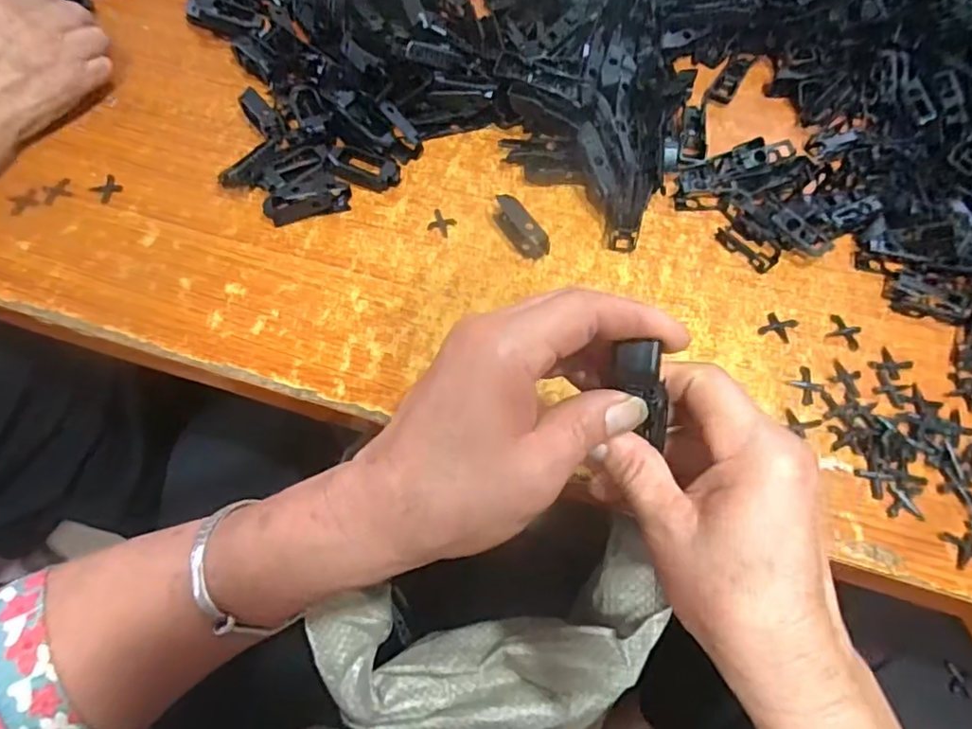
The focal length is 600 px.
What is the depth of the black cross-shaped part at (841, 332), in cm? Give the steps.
Endpoints: (829, 315), (861, 332)
Physical span ≈ 2.1 cm
Span in the image = √((861 − 829)² + (332 − 315)²) = 36 px
Depth = focal length × physical span / span in the image = 600 × 2.1 / 36 = 35.0 cm
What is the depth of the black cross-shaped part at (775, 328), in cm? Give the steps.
Endpoints: (766, 315), (797, 326)
Physical span ≈ 2.0 cm
Span in the image = √((797 − 766)² + (326 − 315)²) = 33 px
Depth = focal length × physical span / span in the image = 600 × 2.0 / 33 = 36.4 cm
